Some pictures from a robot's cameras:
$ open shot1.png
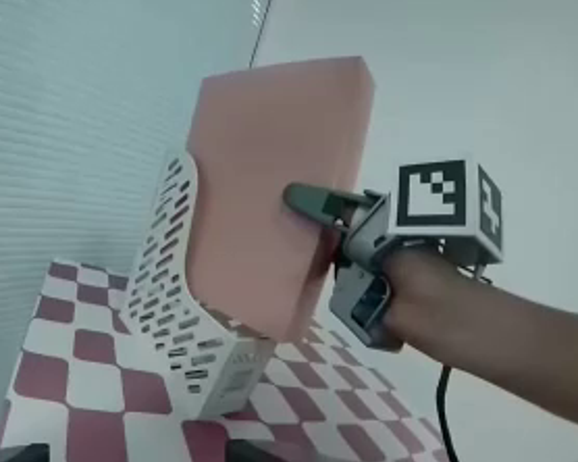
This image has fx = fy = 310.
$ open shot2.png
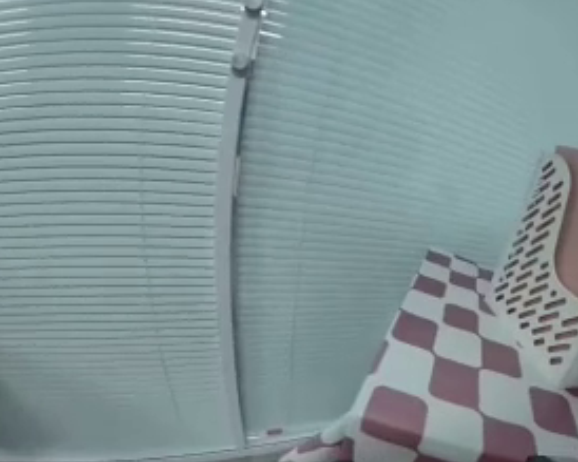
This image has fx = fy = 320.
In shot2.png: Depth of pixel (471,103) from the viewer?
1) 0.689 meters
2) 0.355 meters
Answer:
1) 0.689 meters
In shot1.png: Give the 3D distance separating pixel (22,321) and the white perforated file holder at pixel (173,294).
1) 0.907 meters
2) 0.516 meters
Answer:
2) 0.516 meters
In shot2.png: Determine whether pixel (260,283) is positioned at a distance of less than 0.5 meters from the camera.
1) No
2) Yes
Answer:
1) No
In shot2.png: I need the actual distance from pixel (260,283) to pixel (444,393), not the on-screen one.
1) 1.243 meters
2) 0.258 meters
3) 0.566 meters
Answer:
3) 0.566 meters
